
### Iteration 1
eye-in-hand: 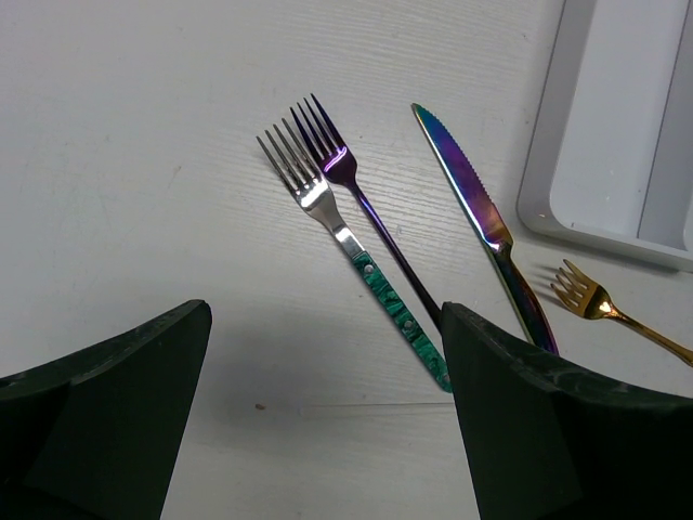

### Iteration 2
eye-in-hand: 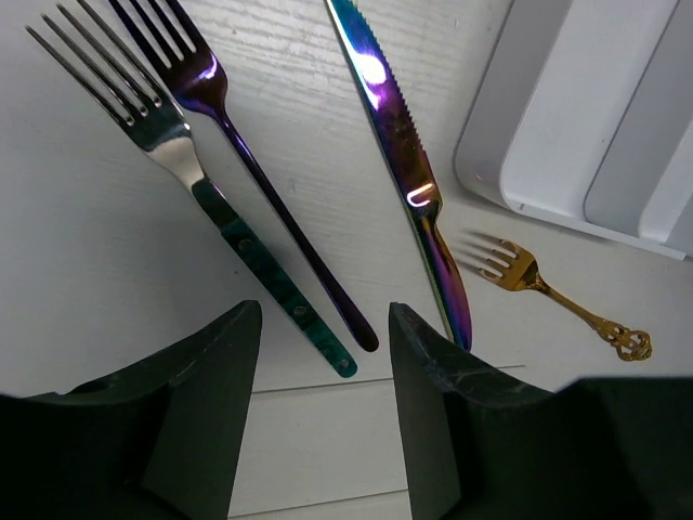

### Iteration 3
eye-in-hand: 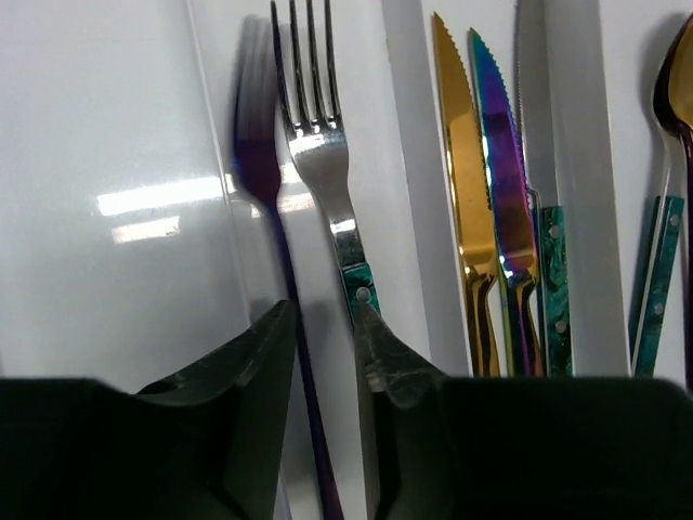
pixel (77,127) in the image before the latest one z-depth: 6.8 inches
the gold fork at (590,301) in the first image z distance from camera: 11.9 inches
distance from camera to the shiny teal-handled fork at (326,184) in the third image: 6.9 inches
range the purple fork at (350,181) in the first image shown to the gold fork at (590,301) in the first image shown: 7.5 inches
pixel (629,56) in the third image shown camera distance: 8.4 inches
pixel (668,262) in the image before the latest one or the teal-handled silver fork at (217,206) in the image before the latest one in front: The teal-handled silver fork at (217,206) in the image before the latest one
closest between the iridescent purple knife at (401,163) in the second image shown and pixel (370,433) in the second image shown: The iridescent purple knife at (401,163) in the second image shown
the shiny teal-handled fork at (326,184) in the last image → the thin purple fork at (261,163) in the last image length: 1.1 inches
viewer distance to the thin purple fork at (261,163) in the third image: 6.6 inches
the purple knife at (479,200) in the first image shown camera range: 11.6 inches
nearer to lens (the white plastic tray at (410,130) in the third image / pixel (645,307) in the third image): The white plastic tray at (410,130) in the third image
